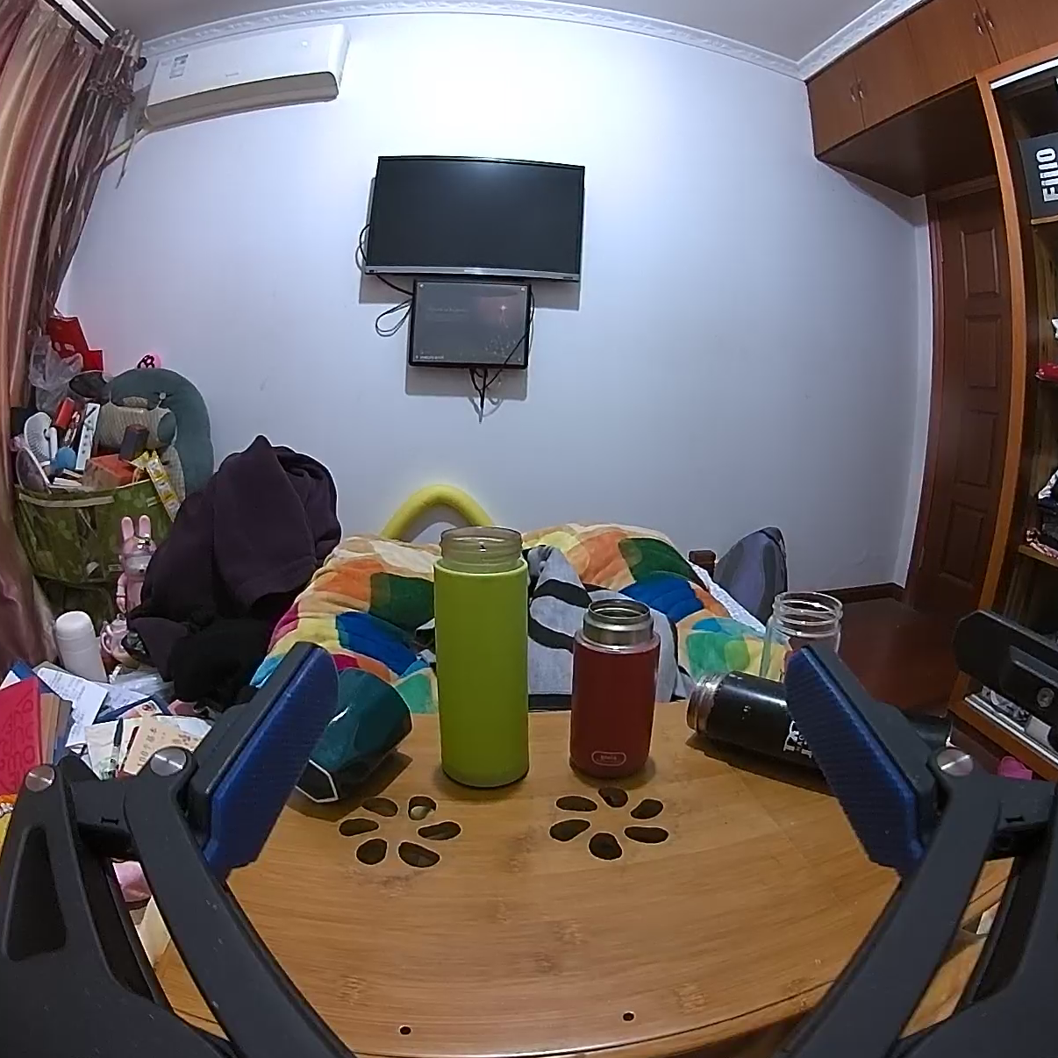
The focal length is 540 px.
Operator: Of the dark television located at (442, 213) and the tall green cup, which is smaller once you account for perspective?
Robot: The tall green cup
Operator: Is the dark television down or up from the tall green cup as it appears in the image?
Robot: Up
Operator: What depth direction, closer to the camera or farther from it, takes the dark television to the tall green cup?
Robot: Closer
